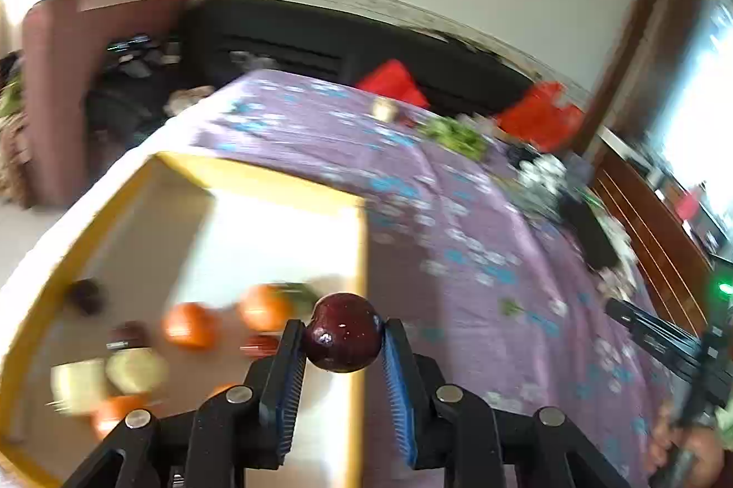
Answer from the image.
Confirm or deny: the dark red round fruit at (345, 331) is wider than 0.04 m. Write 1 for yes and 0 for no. 0
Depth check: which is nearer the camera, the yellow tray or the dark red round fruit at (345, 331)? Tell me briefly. The dark red round fruit is the nearer one.
